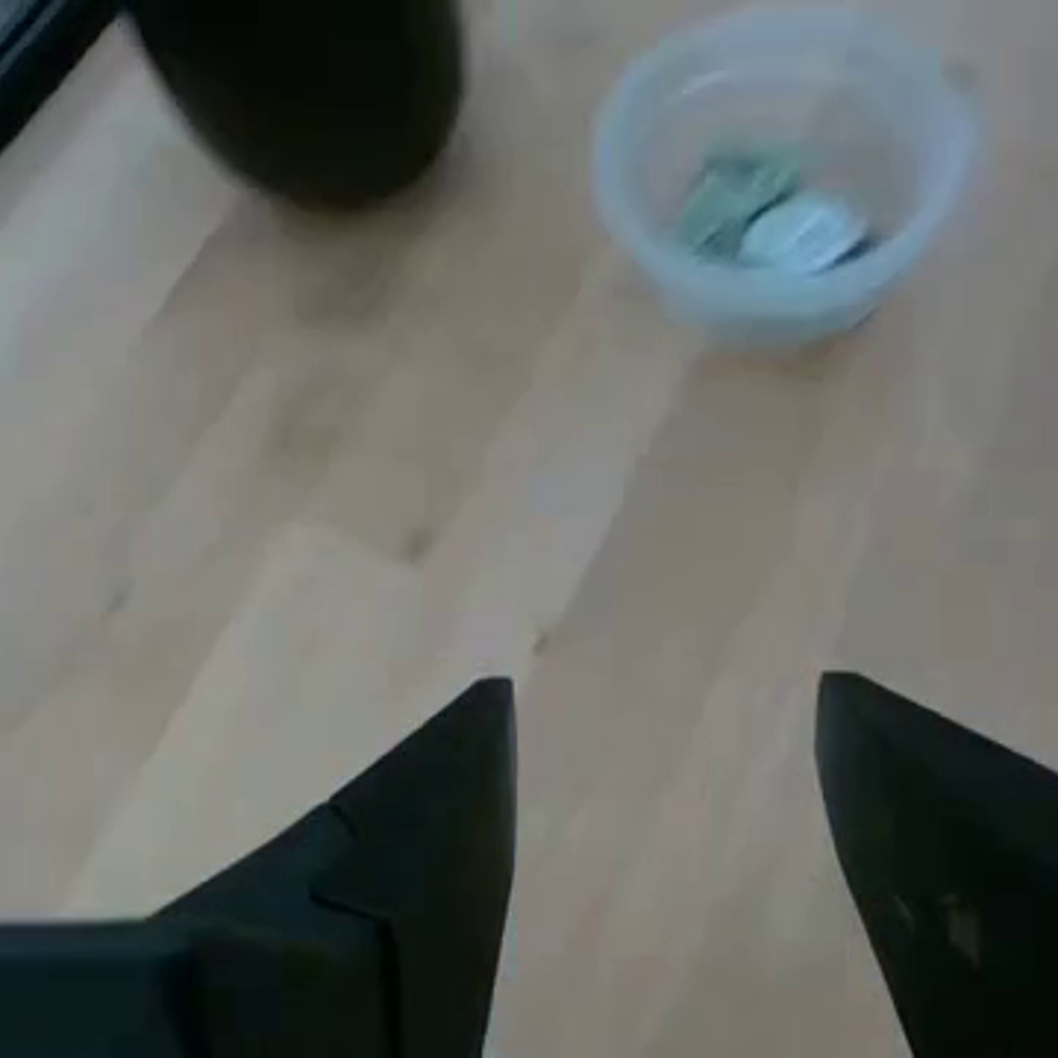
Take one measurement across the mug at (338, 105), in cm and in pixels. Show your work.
Physical size: about 8.9 cm
Endpoints: (177, 105), (456, 105)
Size in pixels = 456 - 177 = 279 px
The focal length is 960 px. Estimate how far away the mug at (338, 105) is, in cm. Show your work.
Depth = focal length * physical size / size in pixels = 960 * 8.9 / 279 = 30.6 cm
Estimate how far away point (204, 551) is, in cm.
30.5
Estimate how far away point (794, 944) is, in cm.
24.0
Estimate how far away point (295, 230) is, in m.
0.351
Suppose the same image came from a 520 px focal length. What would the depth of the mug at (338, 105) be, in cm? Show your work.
Depth = focal length * physical size / size in pixels = 520 * 8.9 / 279 = 16.6 cm
